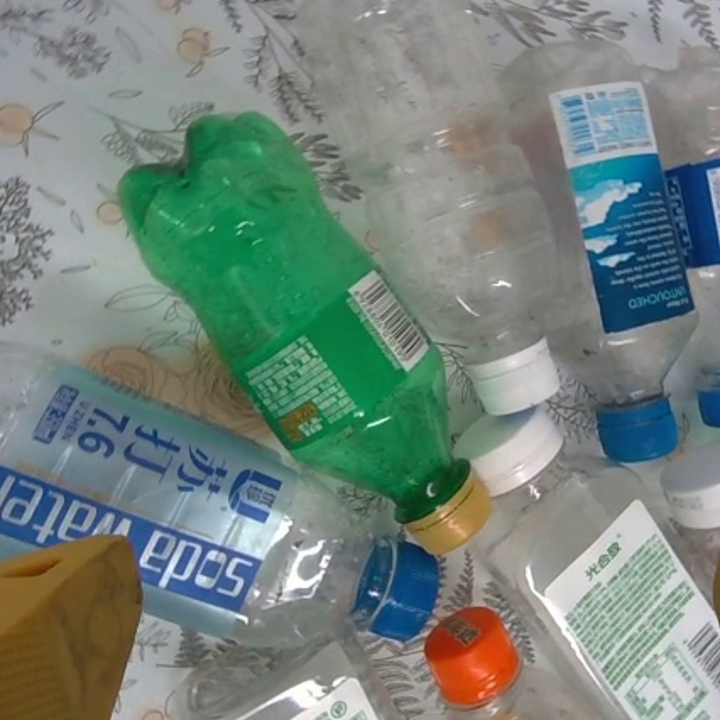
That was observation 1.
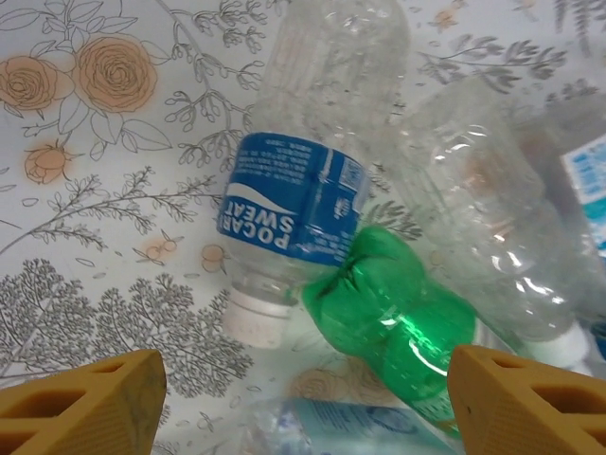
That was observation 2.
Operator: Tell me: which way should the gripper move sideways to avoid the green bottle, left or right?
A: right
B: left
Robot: B
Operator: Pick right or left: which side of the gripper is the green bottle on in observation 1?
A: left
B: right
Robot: A
